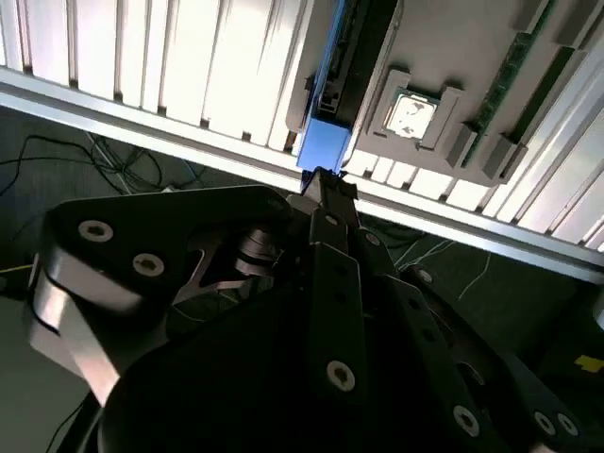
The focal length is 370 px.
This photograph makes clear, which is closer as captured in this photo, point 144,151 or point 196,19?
point 196,19

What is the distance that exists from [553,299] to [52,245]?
71.07 inches

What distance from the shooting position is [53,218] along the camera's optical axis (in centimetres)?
7.1

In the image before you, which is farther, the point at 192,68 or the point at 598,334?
the point at 598,334

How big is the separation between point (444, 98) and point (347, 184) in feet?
0.62

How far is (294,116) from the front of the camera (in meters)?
0.33

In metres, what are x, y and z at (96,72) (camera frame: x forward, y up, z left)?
(0.320, 0.132, 0.177)

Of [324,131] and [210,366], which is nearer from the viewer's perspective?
[210,366]

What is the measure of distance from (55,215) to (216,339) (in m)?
0.04

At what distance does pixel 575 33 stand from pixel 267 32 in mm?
225

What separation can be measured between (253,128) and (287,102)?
4.0 cm

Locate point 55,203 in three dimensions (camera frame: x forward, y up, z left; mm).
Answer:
(1370, 79, 909)

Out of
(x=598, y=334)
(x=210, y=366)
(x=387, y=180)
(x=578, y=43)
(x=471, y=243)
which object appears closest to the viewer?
(x=210, y=366)

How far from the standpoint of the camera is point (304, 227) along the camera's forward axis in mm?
122

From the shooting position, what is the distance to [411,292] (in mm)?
99

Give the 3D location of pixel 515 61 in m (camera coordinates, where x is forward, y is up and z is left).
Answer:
(0.274, 0.121, -0.159)

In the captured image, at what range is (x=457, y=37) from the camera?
28.4cm

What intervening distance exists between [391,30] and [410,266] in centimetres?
10.3

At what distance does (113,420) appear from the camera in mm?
52

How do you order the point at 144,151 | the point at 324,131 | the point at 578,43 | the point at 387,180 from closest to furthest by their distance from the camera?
the point at 324,131 < the point at 578,43 < the point at 387,180 < the point at 144,151

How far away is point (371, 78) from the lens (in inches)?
6.54

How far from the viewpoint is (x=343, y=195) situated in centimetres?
15.5

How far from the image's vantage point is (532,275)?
57.22 inches
